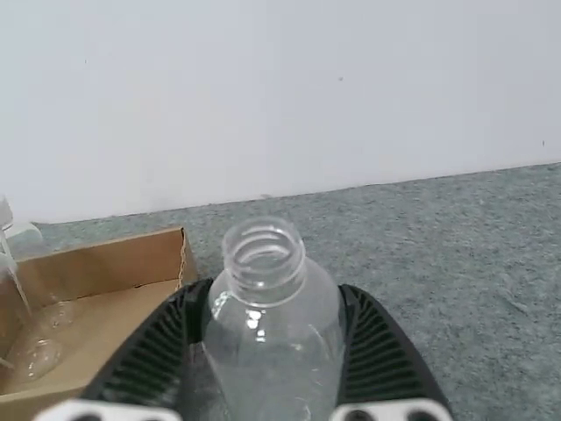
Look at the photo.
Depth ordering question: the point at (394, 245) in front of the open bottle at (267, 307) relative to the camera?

nope

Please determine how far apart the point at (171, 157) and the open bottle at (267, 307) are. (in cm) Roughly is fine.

39

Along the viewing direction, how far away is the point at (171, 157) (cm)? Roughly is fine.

47

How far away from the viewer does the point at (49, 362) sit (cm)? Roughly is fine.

30

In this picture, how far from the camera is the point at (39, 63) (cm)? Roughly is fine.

41

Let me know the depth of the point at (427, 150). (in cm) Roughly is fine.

47

